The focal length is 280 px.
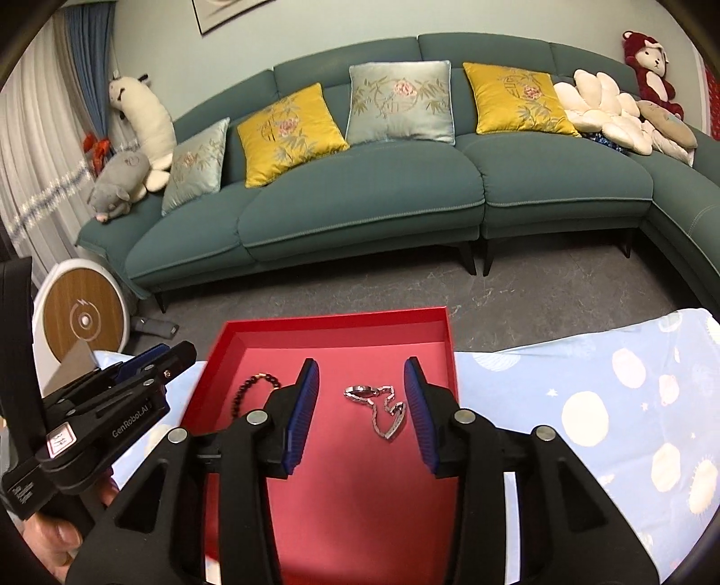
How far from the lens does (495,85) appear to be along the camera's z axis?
0.75 m

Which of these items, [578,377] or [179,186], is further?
[179,186]

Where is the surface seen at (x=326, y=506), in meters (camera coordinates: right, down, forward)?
(-0.026, 0.169, 0.170)

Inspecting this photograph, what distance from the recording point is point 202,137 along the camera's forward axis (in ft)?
3.34

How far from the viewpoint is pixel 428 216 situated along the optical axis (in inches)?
26.20

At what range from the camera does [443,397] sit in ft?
0.30

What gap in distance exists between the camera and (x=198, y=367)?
0.31 metres

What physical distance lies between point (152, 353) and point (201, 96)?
169.9 centimetres

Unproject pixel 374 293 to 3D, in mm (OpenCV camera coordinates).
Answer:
(48, 5, 927)

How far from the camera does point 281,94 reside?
41.83 inches

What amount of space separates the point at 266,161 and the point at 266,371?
918mm

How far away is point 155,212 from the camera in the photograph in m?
1.08

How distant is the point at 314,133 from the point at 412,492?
1089 mm

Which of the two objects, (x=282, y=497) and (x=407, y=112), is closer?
(x=282, y=497)

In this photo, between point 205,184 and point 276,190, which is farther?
point 205,184

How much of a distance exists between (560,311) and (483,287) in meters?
0.27

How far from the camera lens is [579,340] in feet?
0.71

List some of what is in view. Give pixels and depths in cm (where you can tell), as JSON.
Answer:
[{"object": "tray floor", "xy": [315, 351], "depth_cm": 29.3}, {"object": "silver chain", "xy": [383, 405]}, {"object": "pale blue cloth", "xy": [608, 428]}, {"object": "bracelet", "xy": [259, 387]}]
